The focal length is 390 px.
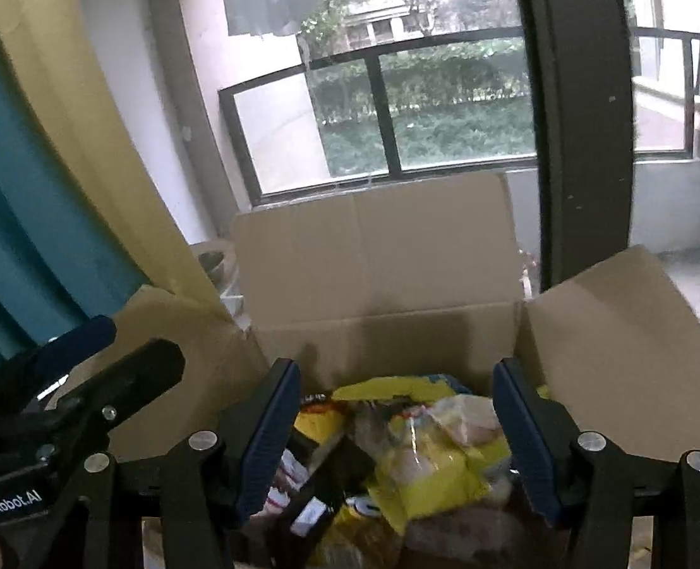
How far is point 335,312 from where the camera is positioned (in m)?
0.369

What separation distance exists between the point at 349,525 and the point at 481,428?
13.7 centimetres

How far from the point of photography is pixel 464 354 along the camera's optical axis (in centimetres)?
35.2

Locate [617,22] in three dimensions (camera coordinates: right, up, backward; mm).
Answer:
(191, 193, -186)

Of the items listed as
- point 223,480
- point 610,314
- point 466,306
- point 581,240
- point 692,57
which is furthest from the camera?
point 692,57

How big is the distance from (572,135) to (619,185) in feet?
0.185

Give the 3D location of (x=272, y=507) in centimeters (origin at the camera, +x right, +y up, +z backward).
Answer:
(-6.7, -17.9, -27.3)

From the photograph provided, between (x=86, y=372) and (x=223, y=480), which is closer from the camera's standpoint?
(x=223, y=480)

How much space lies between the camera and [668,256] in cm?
146.6

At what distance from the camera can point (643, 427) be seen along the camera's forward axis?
16.0 cm

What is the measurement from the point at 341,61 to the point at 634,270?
1586 mm

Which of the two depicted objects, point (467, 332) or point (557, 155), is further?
point (467, 332)

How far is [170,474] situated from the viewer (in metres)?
0.068

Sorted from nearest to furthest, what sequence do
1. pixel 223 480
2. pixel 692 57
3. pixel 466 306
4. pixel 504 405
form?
pixel 223 480, pixel 504 405, pixel 466 306, pixel 692 57

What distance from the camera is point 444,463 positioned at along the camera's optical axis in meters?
0.196

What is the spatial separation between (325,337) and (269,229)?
11.6 centimetres

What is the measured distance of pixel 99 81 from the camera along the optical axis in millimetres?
214

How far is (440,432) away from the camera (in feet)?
0.694

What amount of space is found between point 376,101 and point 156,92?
40.21 inches

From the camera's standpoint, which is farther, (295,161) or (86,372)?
(295,161)

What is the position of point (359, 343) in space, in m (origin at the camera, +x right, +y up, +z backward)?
(0.008, -0.057, -0.371)

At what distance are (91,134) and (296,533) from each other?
1.153 feet

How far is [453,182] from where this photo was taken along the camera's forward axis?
1.047 ft
